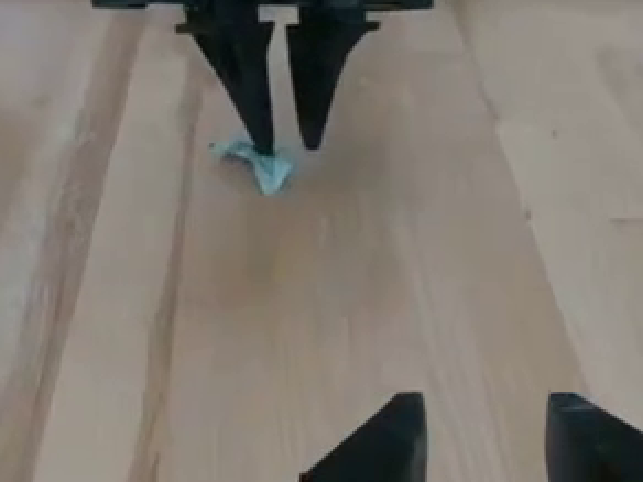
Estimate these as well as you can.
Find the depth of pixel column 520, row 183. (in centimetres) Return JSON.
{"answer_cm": 42}

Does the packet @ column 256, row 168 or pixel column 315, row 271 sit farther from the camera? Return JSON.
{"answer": "packet @ column 256, row 168"}

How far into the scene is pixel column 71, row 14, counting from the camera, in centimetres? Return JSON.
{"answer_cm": 57}

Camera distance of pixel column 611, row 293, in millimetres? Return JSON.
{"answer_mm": 351}

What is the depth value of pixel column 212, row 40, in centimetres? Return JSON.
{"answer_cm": 38}

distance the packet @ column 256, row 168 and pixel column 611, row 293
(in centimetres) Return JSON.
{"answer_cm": 21}

